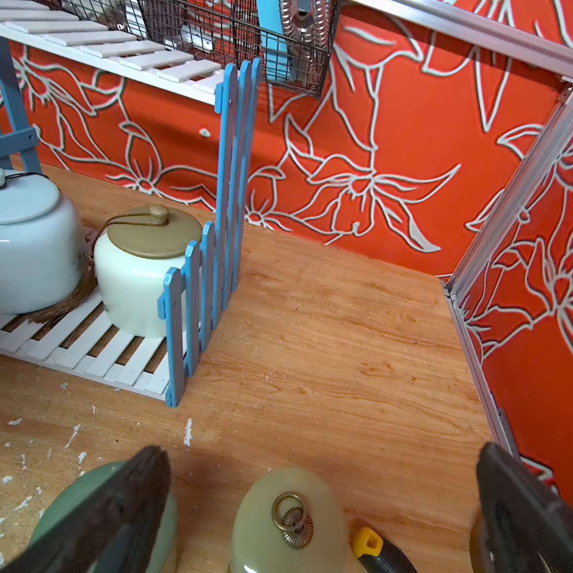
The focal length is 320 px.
### Please say distance from gripper finger tip until the cream squat canister at pixel (x=139, y=283). Answer in centimetres. Roughly is fine.
31 centimeters.

